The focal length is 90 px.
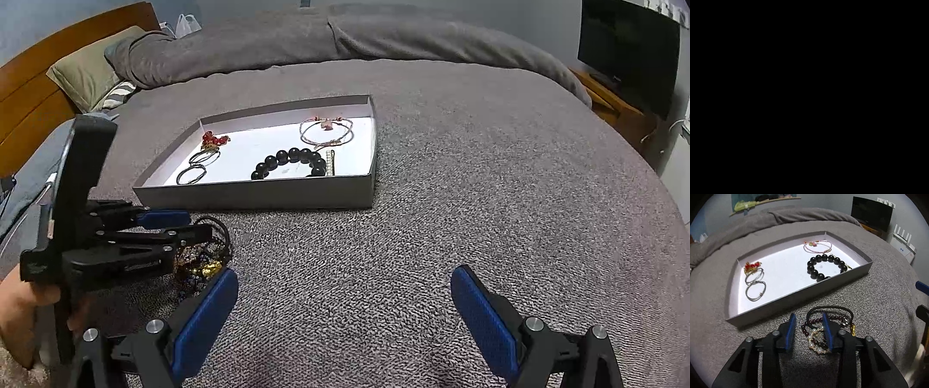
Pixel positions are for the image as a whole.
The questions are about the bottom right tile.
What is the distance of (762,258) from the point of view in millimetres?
223

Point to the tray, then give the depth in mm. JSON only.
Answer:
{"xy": [794, 295], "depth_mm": 114}

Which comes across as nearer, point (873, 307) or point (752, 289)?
point (873, 307)

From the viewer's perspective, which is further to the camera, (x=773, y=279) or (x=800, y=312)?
(x=773, y=279)

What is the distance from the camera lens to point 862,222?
37.33 inches

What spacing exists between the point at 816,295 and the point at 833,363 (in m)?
0.10

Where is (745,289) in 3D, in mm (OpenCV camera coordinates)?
(-134, -6, 159)

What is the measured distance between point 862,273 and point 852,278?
1.22 inches

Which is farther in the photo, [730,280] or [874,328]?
[730,280]

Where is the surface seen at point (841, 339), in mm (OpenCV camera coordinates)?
(28, 42, 71)

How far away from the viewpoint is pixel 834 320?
126 mm

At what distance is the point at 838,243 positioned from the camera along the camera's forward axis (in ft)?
0.77

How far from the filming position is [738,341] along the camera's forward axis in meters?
0.10

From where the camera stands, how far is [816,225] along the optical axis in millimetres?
425

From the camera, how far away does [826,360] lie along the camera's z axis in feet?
0.30

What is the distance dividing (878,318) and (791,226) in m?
0.55

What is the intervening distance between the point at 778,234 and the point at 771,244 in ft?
0.61

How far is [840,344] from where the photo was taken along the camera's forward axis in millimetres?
66
